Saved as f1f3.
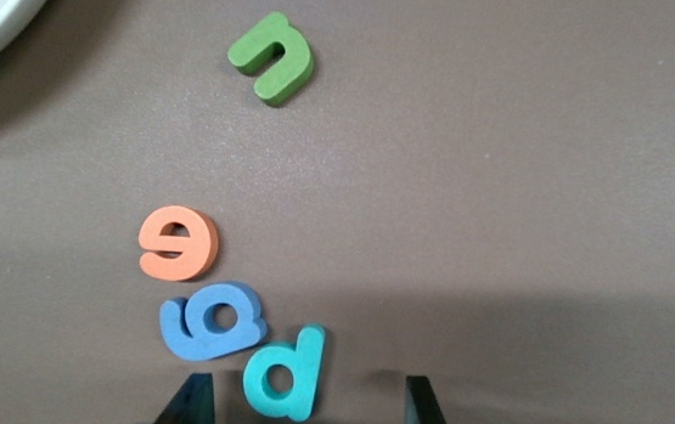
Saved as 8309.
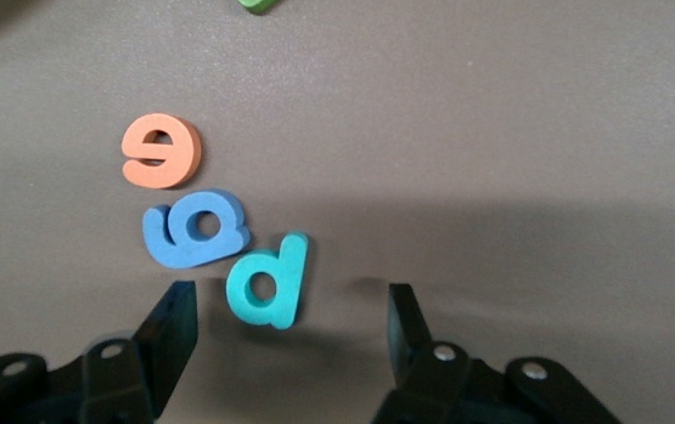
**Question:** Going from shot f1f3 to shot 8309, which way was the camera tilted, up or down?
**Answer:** down

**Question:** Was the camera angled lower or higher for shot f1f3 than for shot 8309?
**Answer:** higher

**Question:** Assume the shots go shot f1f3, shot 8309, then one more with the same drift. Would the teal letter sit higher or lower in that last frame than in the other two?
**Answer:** higher

